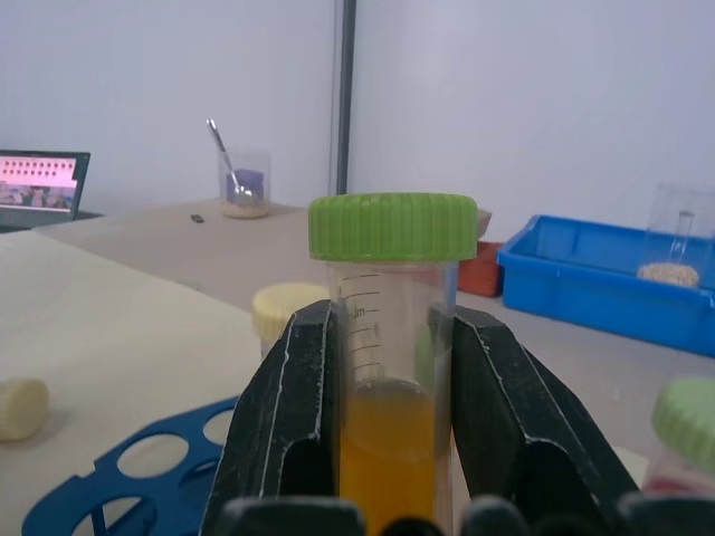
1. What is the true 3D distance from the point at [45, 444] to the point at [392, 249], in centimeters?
27.1 centimeters
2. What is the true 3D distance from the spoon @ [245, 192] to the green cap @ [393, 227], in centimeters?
72.0 centimeters
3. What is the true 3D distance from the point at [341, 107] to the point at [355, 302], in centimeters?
99.8 centimeters
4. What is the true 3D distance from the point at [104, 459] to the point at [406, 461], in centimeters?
15.2 centimeters
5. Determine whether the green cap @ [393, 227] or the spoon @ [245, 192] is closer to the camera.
The green cap
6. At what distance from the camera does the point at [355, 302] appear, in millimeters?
81 millimeters
